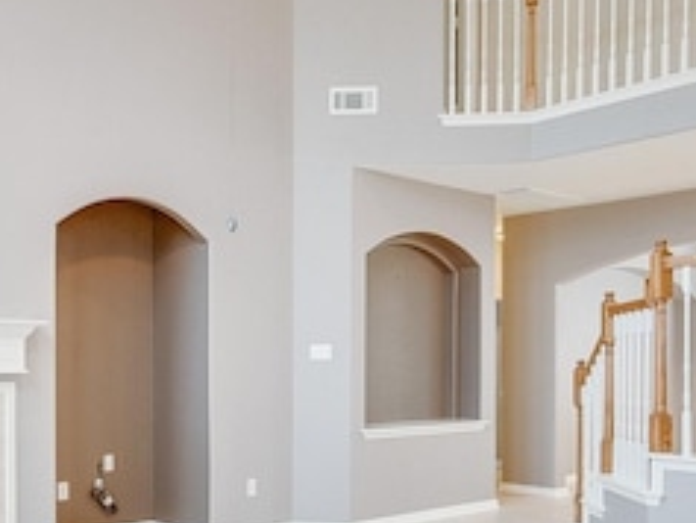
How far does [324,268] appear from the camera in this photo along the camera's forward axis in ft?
20.9

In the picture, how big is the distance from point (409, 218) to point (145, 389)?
8.14ft

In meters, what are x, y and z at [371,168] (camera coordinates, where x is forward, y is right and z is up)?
(6.60, 0.13, 0.67)

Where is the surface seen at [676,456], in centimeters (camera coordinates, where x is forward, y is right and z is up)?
(457, 166, -103)

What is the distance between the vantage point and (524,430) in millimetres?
8778

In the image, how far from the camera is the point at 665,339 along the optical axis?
488 cm

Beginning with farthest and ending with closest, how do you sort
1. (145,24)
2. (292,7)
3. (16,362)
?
(292,7) → (145,24) → (16,362)

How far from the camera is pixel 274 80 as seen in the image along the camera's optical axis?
6.40 metres

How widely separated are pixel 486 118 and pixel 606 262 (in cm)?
246

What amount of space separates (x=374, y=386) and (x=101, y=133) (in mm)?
3249

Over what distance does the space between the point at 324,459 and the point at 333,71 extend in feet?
9.44

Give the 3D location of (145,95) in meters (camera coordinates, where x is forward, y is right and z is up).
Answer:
(5.54, -1.34, 1.06)

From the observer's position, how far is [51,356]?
4.88 meters

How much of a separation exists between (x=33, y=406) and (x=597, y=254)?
559cm

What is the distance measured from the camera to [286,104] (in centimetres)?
647

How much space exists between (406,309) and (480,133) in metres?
1.70

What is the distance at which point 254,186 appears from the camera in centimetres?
617

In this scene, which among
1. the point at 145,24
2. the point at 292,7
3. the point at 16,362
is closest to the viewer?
the point at 16,362

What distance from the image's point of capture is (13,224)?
4.76 meters

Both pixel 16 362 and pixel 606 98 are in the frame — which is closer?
pixel 16 362

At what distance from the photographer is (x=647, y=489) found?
4.70m

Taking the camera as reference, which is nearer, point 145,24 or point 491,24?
point 145,24

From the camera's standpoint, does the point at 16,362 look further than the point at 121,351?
No
